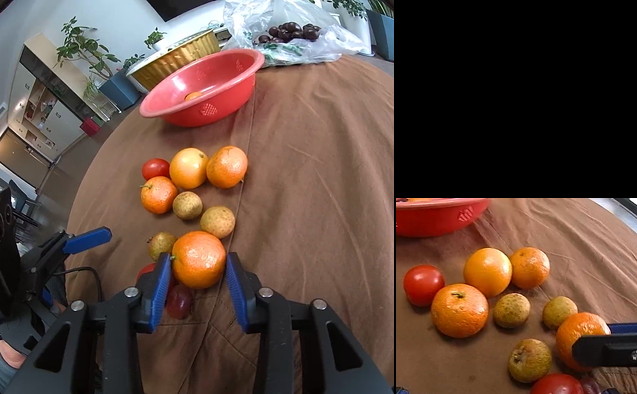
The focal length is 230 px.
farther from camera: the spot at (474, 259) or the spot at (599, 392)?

The spot at (474, 259).

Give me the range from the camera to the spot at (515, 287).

20.1 cm.

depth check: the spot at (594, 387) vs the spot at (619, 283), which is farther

The spot at (619, 283).

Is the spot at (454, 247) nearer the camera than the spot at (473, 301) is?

No.

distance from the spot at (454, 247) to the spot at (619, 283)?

18.4 cm.

